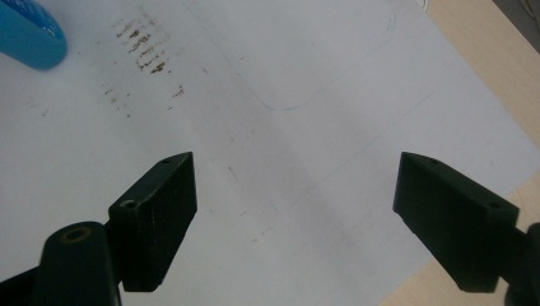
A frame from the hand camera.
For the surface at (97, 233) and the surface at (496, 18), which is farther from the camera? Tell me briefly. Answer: Looks like the surface at (496, 18).
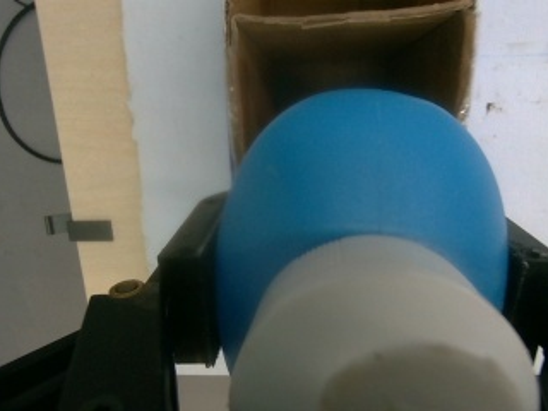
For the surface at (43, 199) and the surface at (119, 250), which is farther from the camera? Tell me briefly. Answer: Looks like the surface at (43, 199).
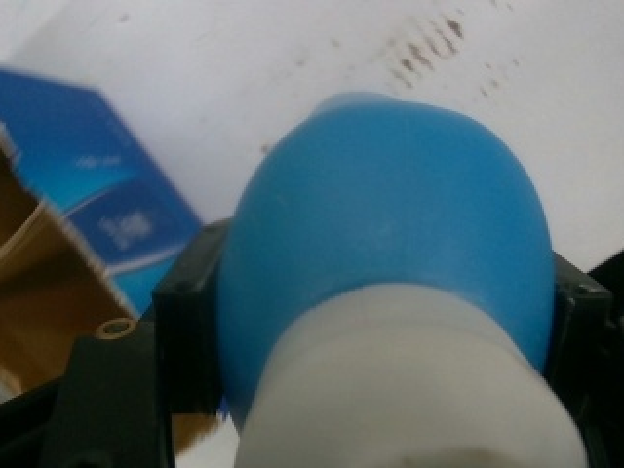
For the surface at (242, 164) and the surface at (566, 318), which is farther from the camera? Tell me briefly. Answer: Looks like the surface at (242, 164).
